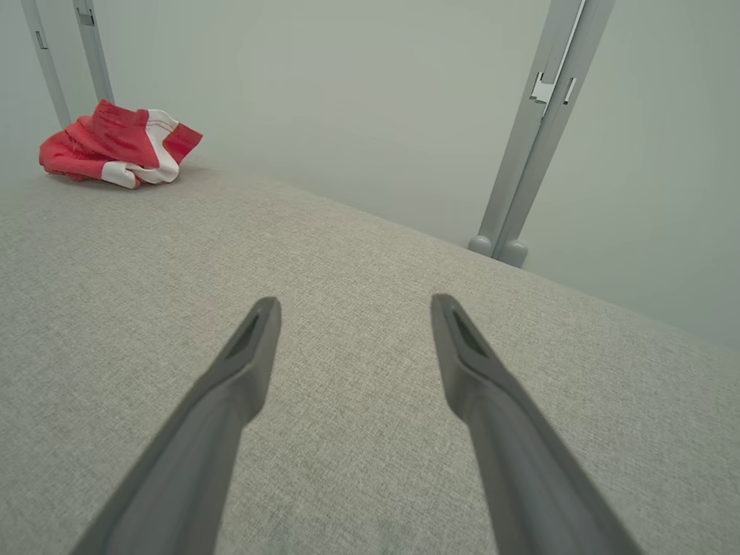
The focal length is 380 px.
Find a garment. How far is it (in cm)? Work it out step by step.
Location: (123, 147)
Endpoints: (113, 183), (126, 110)
Size in the image = √((126 − 113)² + (183 − 110)²) = 74 px
True size ≈ 7.9 cm
Depth = focal length × true size ÷ size in the image = 380 × 7.9 ÷ 74 = 40.6 cm
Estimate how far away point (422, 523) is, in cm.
16.8
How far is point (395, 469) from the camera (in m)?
0.187
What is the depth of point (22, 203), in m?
0.389
